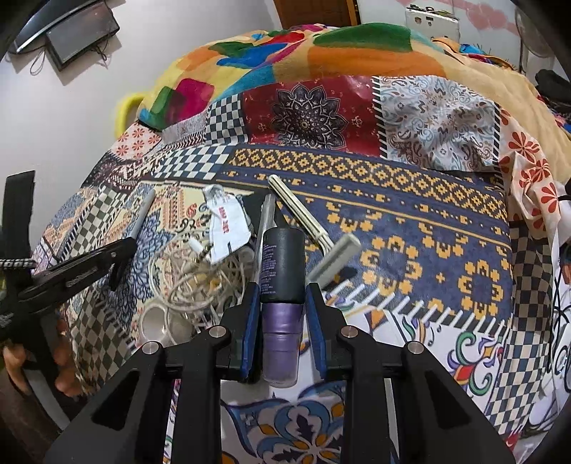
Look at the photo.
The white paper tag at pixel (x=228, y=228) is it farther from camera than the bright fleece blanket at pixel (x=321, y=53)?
Nope.
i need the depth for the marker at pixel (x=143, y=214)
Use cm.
The camera is 23.2cm from the marker at pixel (x=143, y=214).
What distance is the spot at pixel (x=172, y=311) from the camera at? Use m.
Looks like 0.132m.
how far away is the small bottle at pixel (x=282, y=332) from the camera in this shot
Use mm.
Roughly 103mm from the viewpoint.
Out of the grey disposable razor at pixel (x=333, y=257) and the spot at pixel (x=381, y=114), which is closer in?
The grey disposable razor at pixel (x=333, y=257) is closer to the camera.
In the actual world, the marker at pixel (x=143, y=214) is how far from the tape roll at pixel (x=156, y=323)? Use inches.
roughly 6.3in
